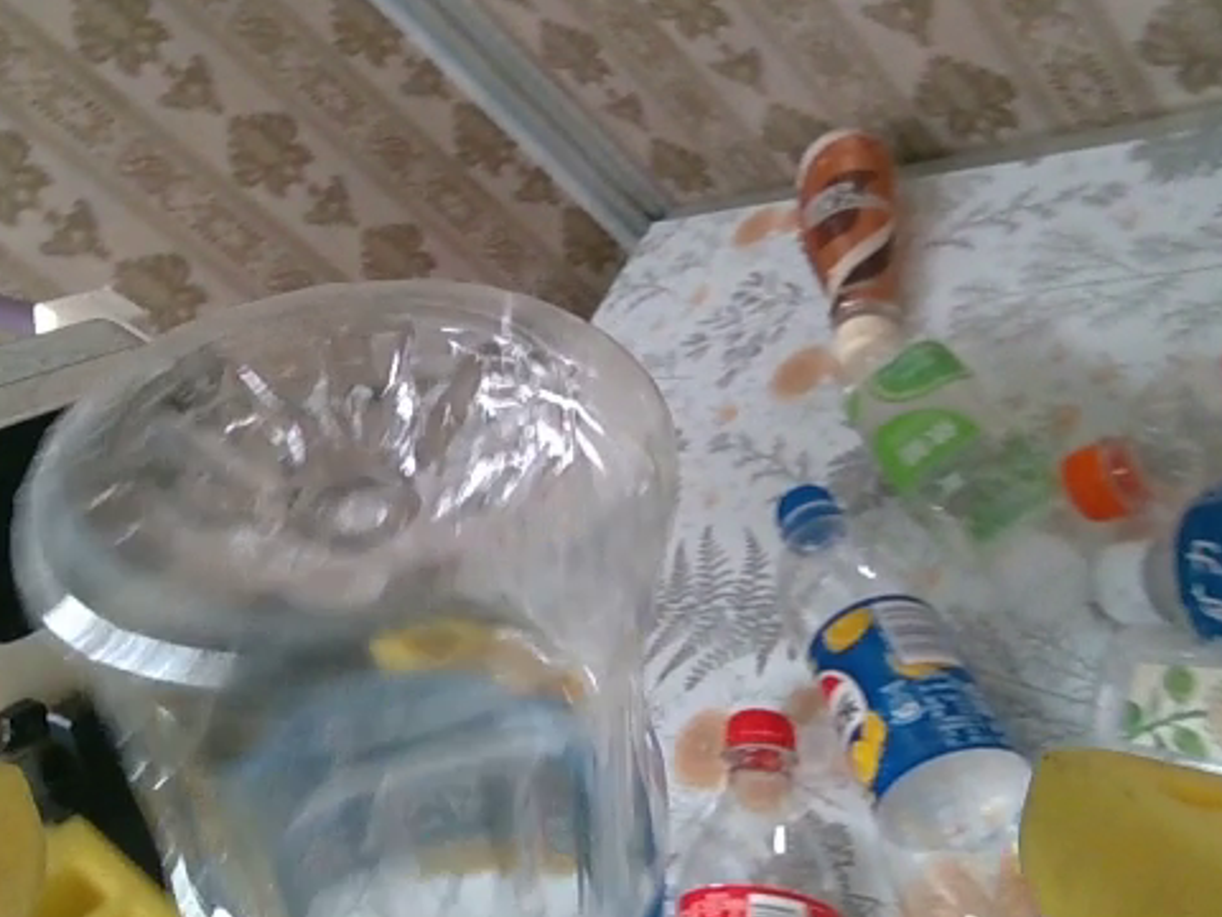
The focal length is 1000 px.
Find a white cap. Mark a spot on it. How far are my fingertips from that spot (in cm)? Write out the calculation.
Where the fingertips would meet: at (531, 803), depth ≈ 9.3 cm
White cap: at (1118, 566), depth ≈ 35.3 cm
Forward = object depth − fingertip depth = 35.3 − 9.3 = 26.0 cm
Right of the fingertips ≈ 21.4 cm
Down from the fingertips ≈ 1.5 cm
Total distance = √(forward² + right² + down²) = √(26.0² + 21.4² + 1.5²) = 33.7 cm
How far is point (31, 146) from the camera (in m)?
0.70
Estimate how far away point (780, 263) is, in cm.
69.5
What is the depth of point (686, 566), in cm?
57.9
